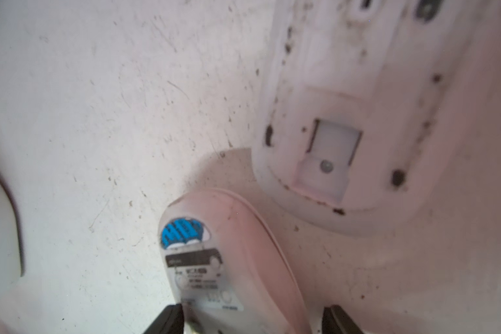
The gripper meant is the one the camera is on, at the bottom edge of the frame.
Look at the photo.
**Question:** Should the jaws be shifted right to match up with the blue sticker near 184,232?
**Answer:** no

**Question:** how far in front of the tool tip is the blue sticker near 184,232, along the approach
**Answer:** 0.8 cm forward.

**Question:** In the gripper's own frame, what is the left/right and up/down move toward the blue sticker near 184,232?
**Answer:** 2.9 cm left, then 3.7 cm up.

